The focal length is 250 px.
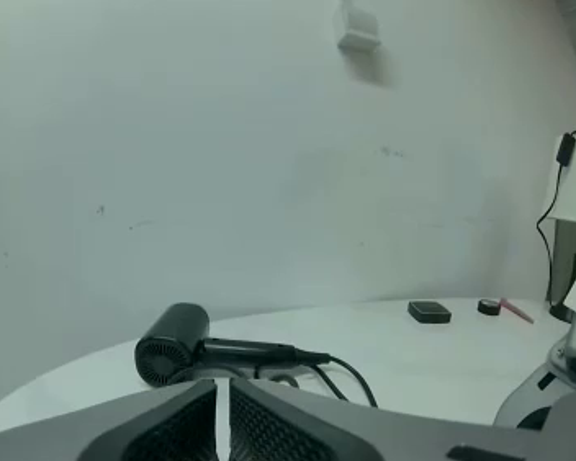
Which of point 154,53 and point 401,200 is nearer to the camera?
point 154,53

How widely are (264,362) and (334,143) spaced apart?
16.28 inches

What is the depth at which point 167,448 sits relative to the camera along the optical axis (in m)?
0.05

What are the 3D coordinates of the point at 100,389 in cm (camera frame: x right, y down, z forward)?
(-20.9, 18.8, 19.7)

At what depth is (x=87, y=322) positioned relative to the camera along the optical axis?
0.36 metres

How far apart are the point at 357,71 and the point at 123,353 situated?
685 mm

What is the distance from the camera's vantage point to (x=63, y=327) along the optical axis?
0.35 meters

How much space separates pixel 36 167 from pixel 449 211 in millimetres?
921

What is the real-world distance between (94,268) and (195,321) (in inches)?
10.56

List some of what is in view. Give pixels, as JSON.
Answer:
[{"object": "thin slit", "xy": [221, 402]}]

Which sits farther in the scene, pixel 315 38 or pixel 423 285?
pixel 423 285

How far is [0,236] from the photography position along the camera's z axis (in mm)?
294

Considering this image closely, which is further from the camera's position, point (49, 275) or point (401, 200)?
point (401, 200)

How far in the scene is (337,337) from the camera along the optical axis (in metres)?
0.38

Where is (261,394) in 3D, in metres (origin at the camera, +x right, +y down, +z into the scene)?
(-0.008, 0.064, 0.085)

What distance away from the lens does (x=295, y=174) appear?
0.47 meters

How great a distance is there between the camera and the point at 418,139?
1.824 feet

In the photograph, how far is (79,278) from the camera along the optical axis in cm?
35.8
